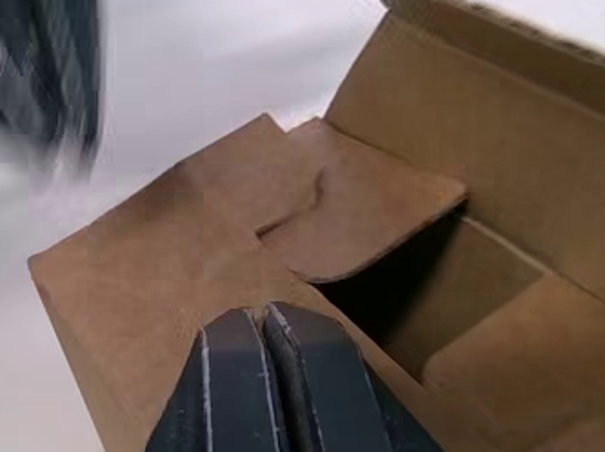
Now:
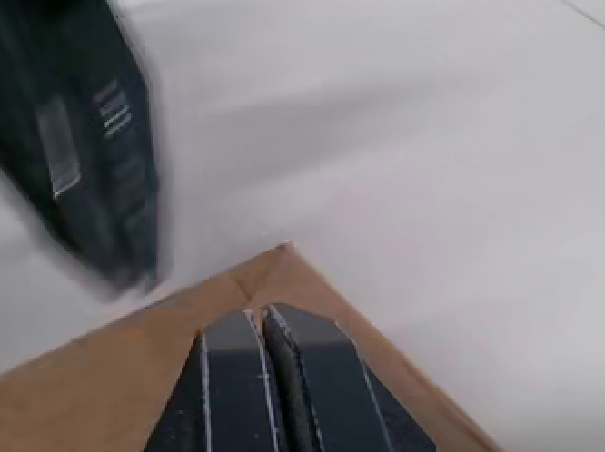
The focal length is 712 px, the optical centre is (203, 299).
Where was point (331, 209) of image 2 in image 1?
hidden
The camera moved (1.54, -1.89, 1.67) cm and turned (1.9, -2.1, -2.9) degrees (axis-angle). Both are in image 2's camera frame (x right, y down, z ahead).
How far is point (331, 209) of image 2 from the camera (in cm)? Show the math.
In image 1: hidden, so can't triangulate
Estimated depth ≈ 22.3 cm
